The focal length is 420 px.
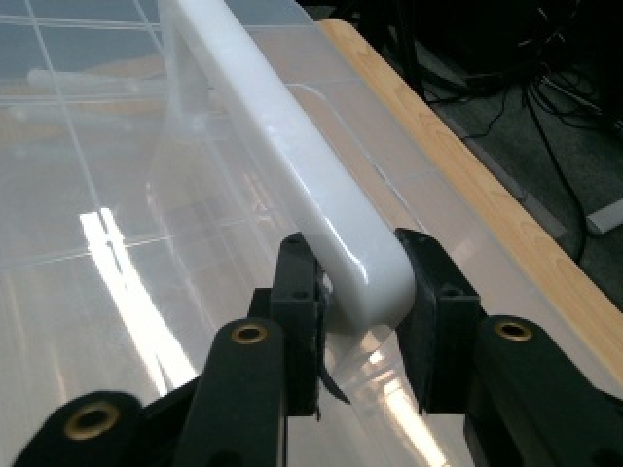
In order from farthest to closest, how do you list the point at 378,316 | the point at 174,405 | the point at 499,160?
the point at 499,160 > the point at 378,316 > the point at 174,405

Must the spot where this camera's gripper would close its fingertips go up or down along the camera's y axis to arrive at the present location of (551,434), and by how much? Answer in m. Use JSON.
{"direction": "down", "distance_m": 0.017}

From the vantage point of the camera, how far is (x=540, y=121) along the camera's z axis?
1.485m

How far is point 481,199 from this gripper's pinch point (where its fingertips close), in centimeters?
34.5

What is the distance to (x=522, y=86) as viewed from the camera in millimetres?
1565

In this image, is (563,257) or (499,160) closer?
(563,257)

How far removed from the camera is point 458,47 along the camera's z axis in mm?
1506

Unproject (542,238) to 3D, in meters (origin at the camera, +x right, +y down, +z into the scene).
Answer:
(0.222, 0.005, 0.399)

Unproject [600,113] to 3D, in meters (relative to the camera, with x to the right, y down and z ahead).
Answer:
(1.046, -0.434, 1.492)

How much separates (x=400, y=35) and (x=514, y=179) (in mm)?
600

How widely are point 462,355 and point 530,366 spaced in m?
0.016

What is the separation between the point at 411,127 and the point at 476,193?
0.103 m

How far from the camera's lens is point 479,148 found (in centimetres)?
138.1

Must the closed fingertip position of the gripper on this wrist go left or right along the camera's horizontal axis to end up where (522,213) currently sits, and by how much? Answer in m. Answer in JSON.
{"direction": "right", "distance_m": 0.198}

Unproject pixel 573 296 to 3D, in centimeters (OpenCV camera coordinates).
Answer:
(23.3, 5.6, 36.8)

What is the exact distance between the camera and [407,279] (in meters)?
0.089

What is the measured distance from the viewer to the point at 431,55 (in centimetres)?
157.5

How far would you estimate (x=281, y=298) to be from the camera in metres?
0.076

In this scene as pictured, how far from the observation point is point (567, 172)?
136.7 centimetres

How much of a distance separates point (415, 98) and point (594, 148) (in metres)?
1.300

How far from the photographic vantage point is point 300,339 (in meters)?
0.076

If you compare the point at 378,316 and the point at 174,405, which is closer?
the point at 174,405

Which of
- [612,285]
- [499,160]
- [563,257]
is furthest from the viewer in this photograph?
[499,160]

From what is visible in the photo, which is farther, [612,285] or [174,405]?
[612,285]

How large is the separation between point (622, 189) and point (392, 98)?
126.5 centimetres

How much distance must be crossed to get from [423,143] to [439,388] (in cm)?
40.5

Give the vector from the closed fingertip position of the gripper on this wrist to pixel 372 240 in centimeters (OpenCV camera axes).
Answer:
(0.2, -0.5, -2.0)
